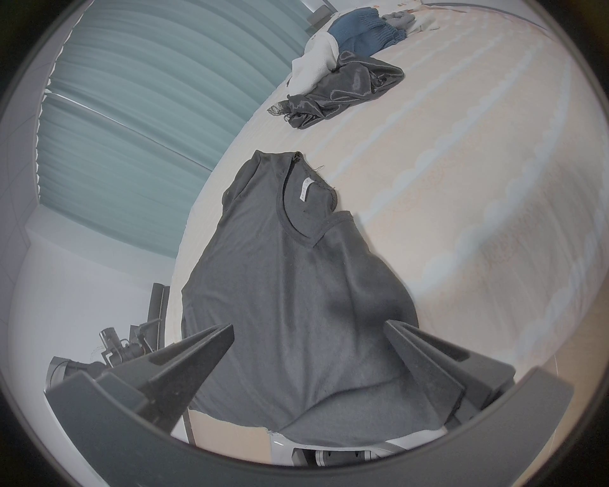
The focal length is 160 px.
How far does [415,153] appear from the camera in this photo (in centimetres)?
12.6

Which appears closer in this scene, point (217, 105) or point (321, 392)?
point (321, 392)

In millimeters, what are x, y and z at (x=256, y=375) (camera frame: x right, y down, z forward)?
(-59, 162, 165)

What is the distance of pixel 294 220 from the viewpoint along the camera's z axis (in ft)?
0.650

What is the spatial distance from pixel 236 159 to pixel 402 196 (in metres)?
0.695

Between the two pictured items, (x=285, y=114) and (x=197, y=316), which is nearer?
(x=285, y=114)

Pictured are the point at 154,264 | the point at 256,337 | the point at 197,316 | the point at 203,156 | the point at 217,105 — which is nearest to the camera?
the point at 256,337

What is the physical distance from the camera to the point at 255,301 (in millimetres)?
212

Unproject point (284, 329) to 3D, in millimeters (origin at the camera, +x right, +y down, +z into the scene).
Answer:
(-20, 91, 161)

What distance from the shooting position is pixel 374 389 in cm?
8.1

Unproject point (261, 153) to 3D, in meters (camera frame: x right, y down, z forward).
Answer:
(-0.092, -0.194, 0.324)

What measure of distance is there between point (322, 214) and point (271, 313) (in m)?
0.126

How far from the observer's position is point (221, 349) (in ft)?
0.240

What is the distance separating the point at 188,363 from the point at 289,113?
419 millimetres

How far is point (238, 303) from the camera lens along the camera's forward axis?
0.788 ft

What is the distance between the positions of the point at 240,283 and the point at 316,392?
7.50 inches

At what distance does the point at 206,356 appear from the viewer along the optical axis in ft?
0.194

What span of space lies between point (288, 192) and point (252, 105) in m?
1.449

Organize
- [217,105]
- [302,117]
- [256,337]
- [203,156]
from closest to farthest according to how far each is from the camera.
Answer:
[256,337]
[302,117]
[217,105]
[203,156]

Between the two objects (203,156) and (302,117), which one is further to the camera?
(203,156)

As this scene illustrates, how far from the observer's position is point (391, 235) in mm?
124

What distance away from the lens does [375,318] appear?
9.8cm

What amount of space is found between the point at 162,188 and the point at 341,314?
6.782 ft
